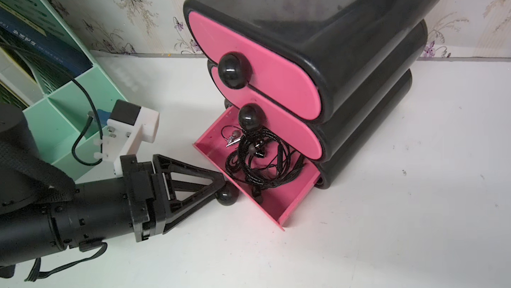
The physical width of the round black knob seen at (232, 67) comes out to 30 mm.
